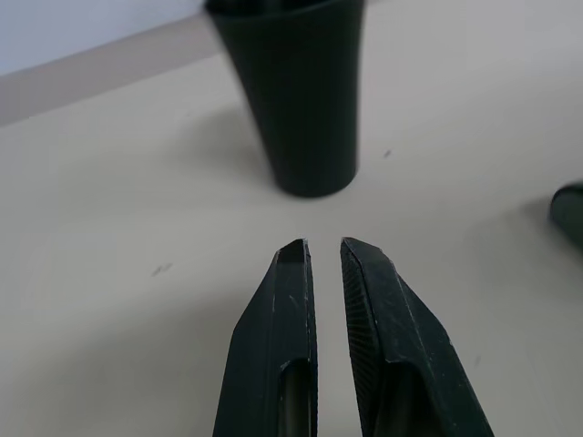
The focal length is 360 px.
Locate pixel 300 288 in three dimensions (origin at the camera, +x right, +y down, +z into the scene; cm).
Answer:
(0.2, 1.3, 7.2)

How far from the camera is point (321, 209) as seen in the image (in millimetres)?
225

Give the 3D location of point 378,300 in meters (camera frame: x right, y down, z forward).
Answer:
(0.016, 0.015, 0.068)

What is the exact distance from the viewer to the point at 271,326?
64 mm

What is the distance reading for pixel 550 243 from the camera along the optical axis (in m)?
0.176

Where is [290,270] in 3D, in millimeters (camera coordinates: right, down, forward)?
(0, 11, 78)

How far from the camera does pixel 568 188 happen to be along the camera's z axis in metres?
0.178

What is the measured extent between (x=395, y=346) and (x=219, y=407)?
0.030 meters

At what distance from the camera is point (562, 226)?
0.179 metres

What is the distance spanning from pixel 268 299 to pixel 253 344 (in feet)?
0.034

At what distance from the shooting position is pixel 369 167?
24.3 cm

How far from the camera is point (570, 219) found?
0.575ft

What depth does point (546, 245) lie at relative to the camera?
0.577 feet

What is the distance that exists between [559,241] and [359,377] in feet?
0.524

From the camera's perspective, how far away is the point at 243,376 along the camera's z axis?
0.058 m
